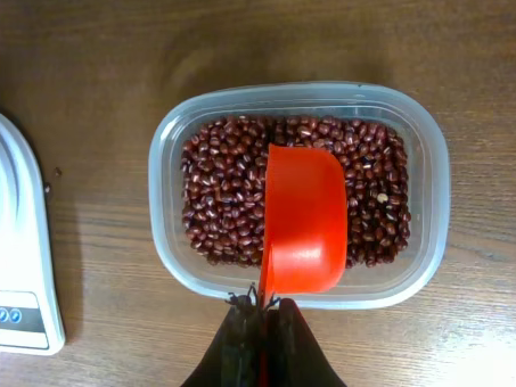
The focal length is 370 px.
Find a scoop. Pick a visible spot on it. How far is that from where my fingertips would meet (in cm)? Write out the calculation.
Where the fingertips would meet: at (270, 316), depth ≈ 9.5 cm
Scoop: at (305, 208), depth ≈ 12.0 cm
Forward = object depth - fingertip depth = 12.0 - 9.5 = 2.5 cm
Right of the fingertips ≈ 1.1 cm
Down from the fingertips ≈ -2.6 cm
Distance = √(forward² + right² + down²) = √(2.5² + 1.1² + (-2.6)²) = 3.8 cm
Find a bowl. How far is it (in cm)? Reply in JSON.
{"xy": [371, 288], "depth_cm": 19.4}
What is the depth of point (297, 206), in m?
0.12
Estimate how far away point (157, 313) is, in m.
0.30
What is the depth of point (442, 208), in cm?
18.1
